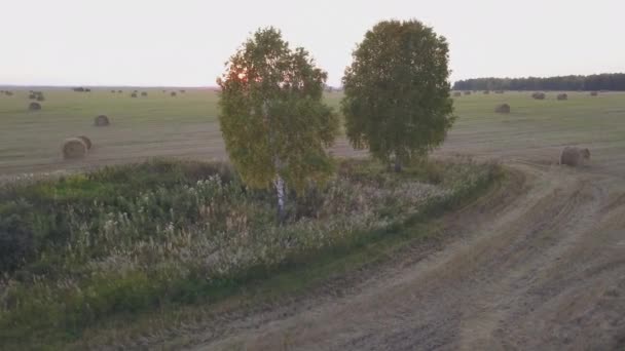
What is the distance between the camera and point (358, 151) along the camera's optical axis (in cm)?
3041

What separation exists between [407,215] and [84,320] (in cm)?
898

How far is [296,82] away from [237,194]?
15.2ft

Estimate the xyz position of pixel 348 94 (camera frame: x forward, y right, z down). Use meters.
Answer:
(21.41, 1.53, -3.37)

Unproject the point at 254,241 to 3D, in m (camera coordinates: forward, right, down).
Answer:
(12.52, -1.42, 1.62)

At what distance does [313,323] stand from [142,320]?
2975mm

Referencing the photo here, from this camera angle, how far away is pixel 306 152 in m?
13.9

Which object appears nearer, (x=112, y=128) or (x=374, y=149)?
(x=374, y=149)

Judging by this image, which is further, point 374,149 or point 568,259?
point 374,149

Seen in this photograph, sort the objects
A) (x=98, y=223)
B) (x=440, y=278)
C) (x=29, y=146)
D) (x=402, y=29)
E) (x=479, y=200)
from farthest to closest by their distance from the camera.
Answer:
(x=29, y=146)
(x=402, y=29)
(x=479, y=200)
(x=98, y=223)
(x=440, y=278)

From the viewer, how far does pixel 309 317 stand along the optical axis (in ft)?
29.8

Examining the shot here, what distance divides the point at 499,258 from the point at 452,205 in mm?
4458

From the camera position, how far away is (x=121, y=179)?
1816 cm

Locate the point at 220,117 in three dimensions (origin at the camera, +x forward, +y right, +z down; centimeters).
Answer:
(1416, -255, -161)

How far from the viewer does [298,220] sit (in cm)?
1534

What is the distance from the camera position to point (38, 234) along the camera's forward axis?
13328 millimetres

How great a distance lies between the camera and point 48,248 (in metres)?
13.0

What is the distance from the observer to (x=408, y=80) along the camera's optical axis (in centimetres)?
2042

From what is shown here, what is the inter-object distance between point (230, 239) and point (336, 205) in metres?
4.28

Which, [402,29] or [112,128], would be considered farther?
[112,128]

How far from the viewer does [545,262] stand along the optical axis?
454 inches

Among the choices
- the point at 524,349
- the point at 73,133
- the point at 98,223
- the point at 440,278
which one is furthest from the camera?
the point at 73,133

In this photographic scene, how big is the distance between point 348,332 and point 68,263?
7136 millimetres
